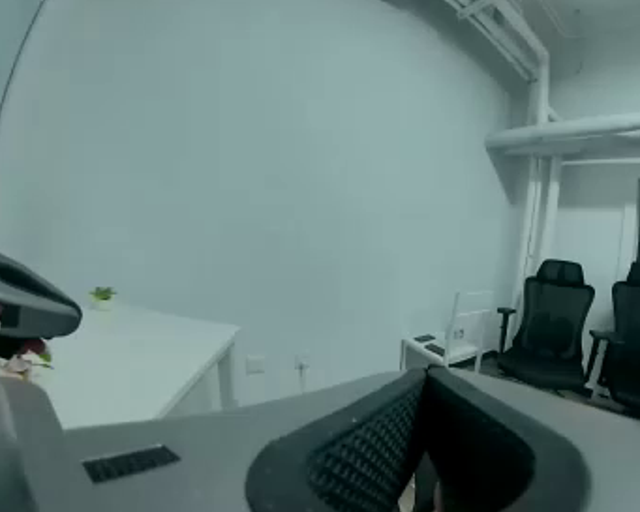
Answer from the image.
The camera sees the point at (417, 141) at a depth of 1.71 meters.
The image puts the point at (218, 231) at a depth of 1.41 meters.
Of the point at (344, 316) and the point at (194, 167), the shallower in depth is the point at (194, 167).
Seen from the camera, the point at (361, 89) lies at a depth of 1.51 meters.
The distance of the point at (458, 179) from the point at (194, 167) is about 1.72 meters.
